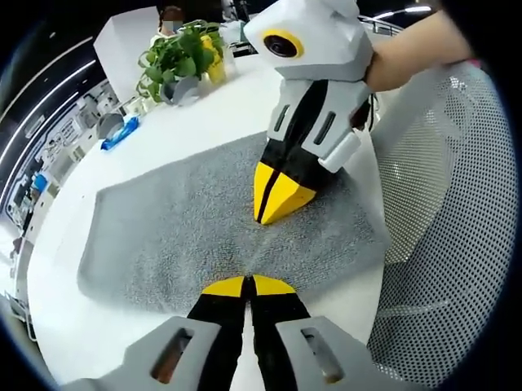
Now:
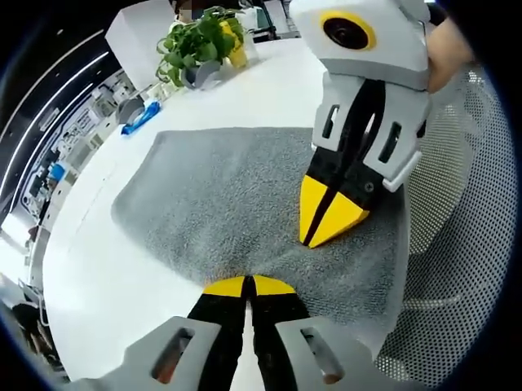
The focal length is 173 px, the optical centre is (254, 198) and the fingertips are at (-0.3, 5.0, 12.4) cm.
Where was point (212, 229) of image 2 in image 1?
[188, 254]
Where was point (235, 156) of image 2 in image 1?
[210, 173]
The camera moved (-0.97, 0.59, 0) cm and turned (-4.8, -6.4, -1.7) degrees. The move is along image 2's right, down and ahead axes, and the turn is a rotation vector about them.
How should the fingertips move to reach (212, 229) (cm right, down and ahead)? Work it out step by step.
Match in image 1: (188, 254)
Lens distortion: small
With the camera's turn undone = (188, 254) rotated by (4.8, 6.4, 1.7) degrees = (209, 235)
Shift in y = 235 - 229 = 6 px, too small to triangulate
Depth ≈ 14.8 cm
Right of the camera = (x - centre x) × depth / focal length = (212 - 254) × 14.8 / 173 = -3.6 cm
Down from the camera = (y - centre y) × depth / focal length = (229 - 198) × 14.8 / 173 = 2.7 cm
Offset = (right, down, depth) - fingertips = (-3.6, 2.7, 14.8) - (-0.3, 5.0, 12.4) = (-3.3, -2.3, 2.4) cm
Would closing now pinch that exact spot? no
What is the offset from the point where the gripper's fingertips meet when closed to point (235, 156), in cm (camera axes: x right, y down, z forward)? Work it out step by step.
Match in image 1: (210, 173)
Lens distortion: small
With the camera's turn undone = (210, 173) rotated by (4.8, 6.4, 1.7) degrees = (231, 158)
Shift in x = 231 - 235 = -4 px, too small to triangulate
Depth ≈ 19.3 cm
Right of the camera = (x - centre x) × depth / focal length = (235 - 254) × 19.3 / 173 = -2.1 cm
Down from the camera = (y - centre y) × depth / focal length = (156 - 198) × 19.3 / 173 = -4.7 cm
Offset = (right, down, depth) - fingertips = (-2.1, -4.7, 19.3) - (-0.3, 5.0, 12.4) = (-1.8, -9.7, 6.9) cm
Would closing now pinch that exact spot? no
